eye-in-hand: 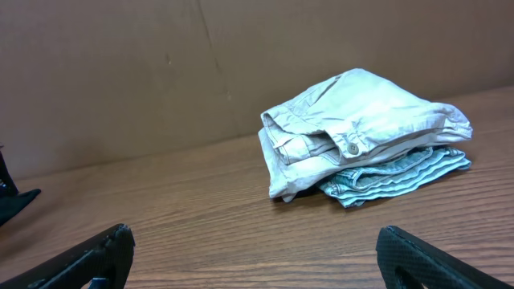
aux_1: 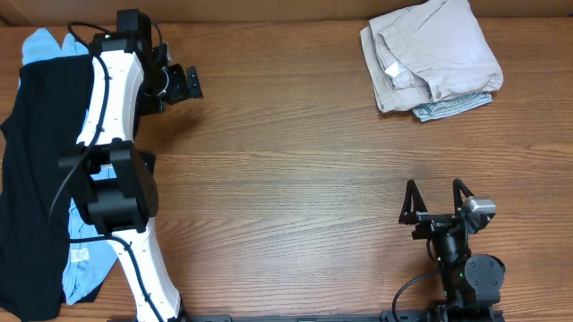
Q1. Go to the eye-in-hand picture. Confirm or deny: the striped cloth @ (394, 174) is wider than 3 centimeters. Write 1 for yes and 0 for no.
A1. 1

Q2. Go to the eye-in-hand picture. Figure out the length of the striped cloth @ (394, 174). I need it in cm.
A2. About 19.6 centimeters.

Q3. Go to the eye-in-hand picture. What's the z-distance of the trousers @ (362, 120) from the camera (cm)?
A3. About 36.2 centimeters.

